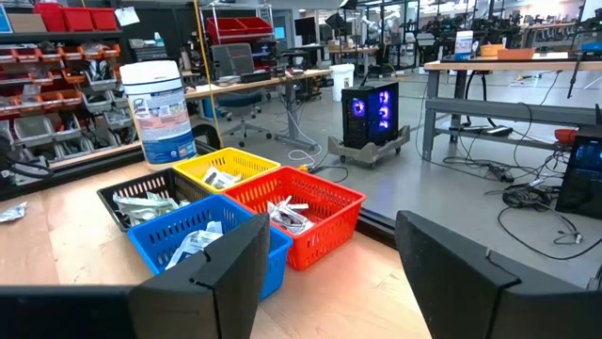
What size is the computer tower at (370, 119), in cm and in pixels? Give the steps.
Physical span ≈ 49.9 cm
Opposite edges: (369, 85), (372, 141)
Span in pixels = √((372 - 369)² + (141 - 85)²) = 56 px
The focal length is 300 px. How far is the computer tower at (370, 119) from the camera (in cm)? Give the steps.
Distance from the camera = focal length × physical span / span in pixels = 300 × 49.9 / 56 = 267.3 cm
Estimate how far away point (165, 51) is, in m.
5.809
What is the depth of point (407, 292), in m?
0.288
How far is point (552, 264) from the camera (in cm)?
146.6
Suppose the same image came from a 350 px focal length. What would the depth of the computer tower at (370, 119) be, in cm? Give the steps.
Distance from the camera = focal length × physical span / span in pixels = 350 × 49.9 / 56 = 311.9 cm
